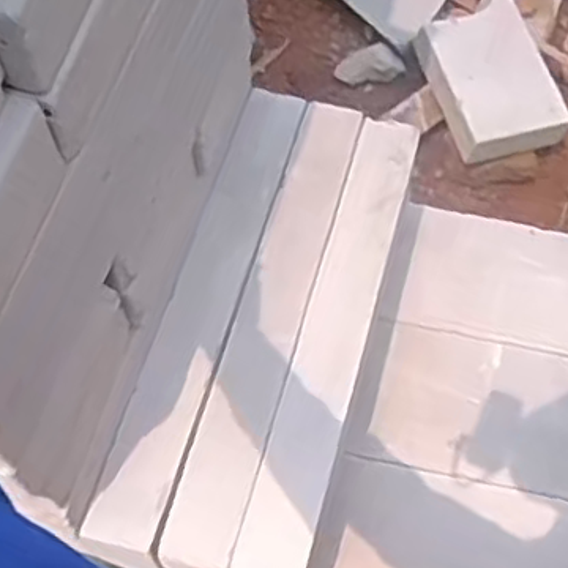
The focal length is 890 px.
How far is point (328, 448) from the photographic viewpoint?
3.078 ft

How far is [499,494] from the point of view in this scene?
43.10 inches

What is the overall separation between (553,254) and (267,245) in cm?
44.9

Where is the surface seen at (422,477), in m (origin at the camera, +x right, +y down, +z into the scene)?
(0.175, 0.244, 1.108)

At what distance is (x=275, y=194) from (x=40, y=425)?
38.2 centimetres

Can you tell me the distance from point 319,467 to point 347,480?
0.620 feet

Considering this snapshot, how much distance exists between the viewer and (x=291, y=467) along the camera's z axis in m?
0.928

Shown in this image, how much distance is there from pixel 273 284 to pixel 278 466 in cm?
21.1

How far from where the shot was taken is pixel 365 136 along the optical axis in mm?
1120

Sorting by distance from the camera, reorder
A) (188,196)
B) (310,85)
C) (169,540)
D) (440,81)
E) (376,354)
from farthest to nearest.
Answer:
(310,85) > (440,81) > (376,354) > (188,196) > (169,540)

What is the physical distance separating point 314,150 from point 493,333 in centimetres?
34.9

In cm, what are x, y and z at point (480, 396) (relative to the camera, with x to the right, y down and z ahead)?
(26.1, 15.0, 115.9)

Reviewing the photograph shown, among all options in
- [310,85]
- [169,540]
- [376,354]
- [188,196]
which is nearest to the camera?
[169,540]

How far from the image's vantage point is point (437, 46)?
156.6 centimetres

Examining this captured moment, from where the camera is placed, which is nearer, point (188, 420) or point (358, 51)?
point (188, 420)

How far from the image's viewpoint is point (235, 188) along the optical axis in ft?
3.449

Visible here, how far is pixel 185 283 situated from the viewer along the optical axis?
38.08 inches

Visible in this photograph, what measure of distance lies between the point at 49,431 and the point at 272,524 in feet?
0.775

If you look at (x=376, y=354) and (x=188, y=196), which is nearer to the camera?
(x=188, y=196)

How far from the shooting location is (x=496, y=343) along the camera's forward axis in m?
1.193

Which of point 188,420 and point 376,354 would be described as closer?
point 188,420

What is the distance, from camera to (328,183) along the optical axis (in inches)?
43.78

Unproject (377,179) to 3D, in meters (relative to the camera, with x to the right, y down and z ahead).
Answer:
(0.116, -0.127, 1.085)
